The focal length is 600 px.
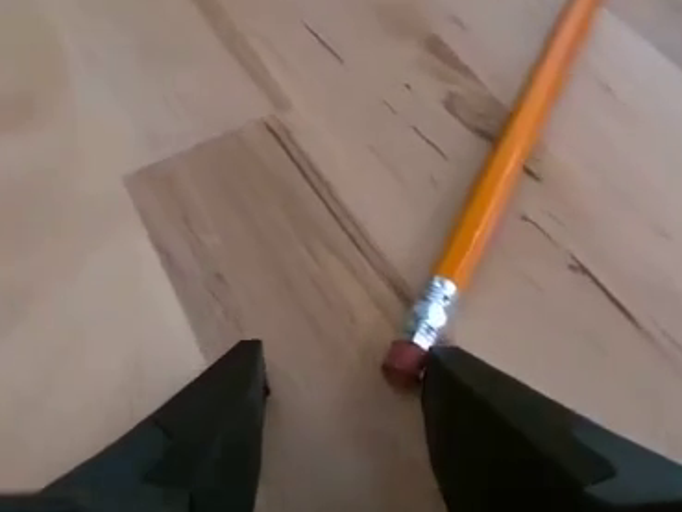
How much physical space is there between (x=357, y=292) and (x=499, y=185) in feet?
0.101

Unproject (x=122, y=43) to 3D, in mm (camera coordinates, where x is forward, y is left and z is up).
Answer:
(130, 49, 48)

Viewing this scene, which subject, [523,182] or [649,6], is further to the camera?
[649,6]

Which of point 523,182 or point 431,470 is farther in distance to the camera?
point 523,182

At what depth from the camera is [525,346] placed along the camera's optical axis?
0.097 m

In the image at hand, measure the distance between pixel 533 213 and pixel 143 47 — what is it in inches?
3.52

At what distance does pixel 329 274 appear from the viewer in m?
0.099

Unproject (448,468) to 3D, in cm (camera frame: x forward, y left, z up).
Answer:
(9.0, -1.6, -3.1)

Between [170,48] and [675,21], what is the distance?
0.358ft

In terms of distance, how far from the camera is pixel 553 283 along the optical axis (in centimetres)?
10.4

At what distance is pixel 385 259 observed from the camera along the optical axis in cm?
9.9

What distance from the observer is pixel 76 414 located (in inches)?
3.69

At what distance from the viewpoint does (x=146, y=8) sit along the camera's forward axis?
0.136 m

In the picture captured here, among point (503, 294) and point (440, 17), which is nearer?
point (503, 294)

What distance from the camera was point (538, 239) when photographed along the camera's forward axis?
0.104 meters

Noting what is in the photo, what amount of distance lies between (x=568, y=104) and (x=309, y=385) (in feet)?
0.252

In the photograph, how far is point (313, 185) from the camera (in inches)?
4.52
